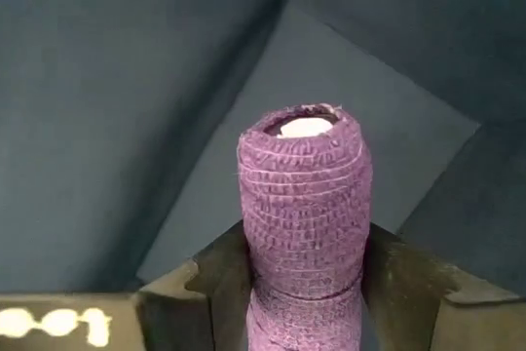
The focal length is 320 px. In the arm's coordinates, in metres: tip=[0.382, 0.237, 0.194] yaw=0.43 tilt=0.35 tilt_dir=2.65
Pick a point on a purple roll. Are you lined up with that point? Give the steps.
Purple roll: at (303, 195)
Where the gripper would land: (307, 233)
Gap right in the image ≈ 0.003 m
Gap up in the image ≈ 0.018 m
Image right, in the arm's axes = (cos(yaw), sin(yaw)) = (cos(0.43), sin(0.43)) = (0.909, 0.417)
Image up, in the arm's axes = (-sin(yaw), cos(yaw)) = (-0.417, 0.909)
Move = gap right * image right + gap up * image up = 0.003 * (0.909, 0.417) + 0.018 * (-0.417, 0.909) = (-0.005, 0.018) m
New position = tip + move = (0.382, 0.237) + (-0.005, 0.018) = (0.377, 0.255) m
Distance to move = sqrt((-0.005)^2 + 0.018^2) = 0.019 m
Lined up (within 0.02 m)? 0.019 < 0.02, so yes
